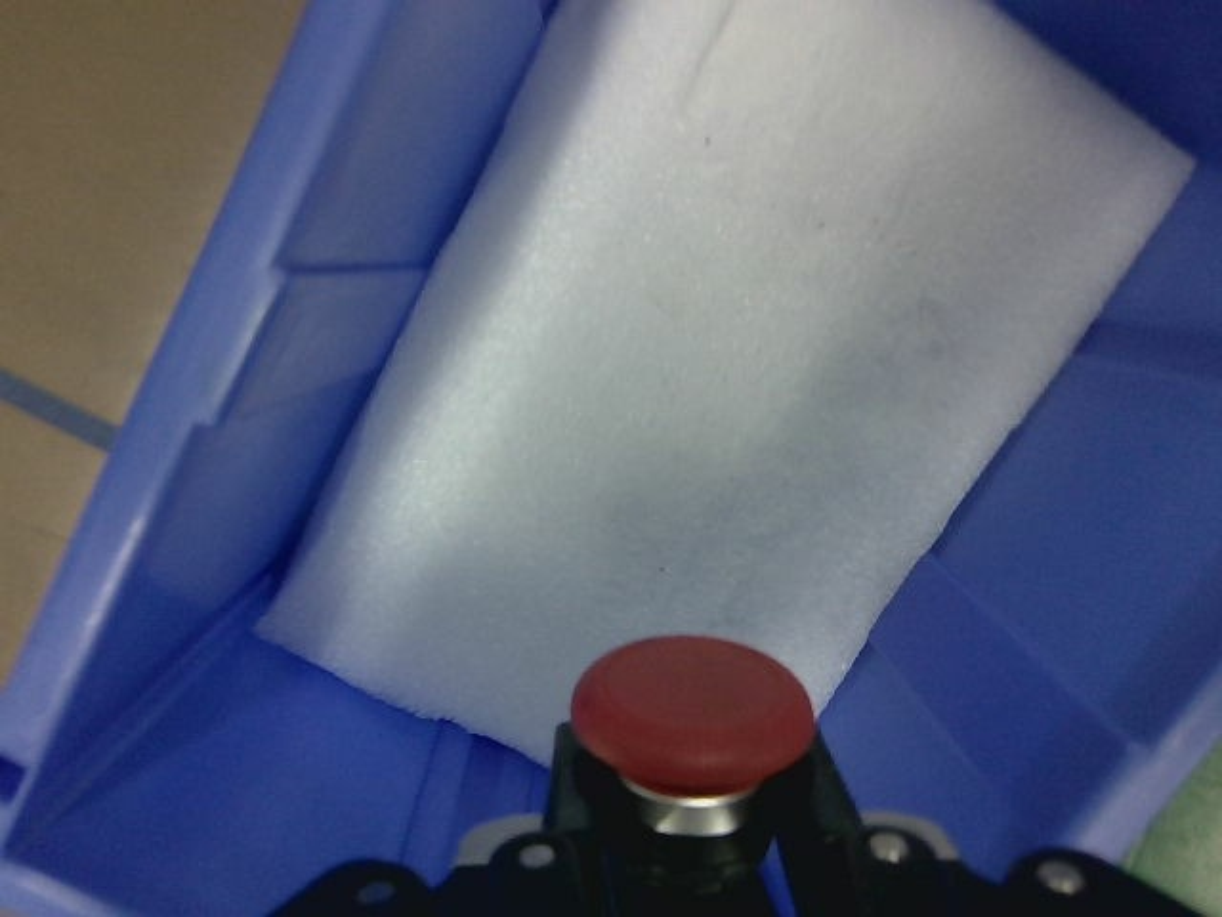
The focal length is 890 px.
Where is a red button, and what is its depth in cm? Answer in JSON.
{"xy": [690, 715], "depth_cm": 15.0}
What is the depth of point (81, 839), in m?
0.180
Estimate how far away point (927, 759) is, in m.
0.223
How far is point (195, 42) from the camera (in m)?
0.260
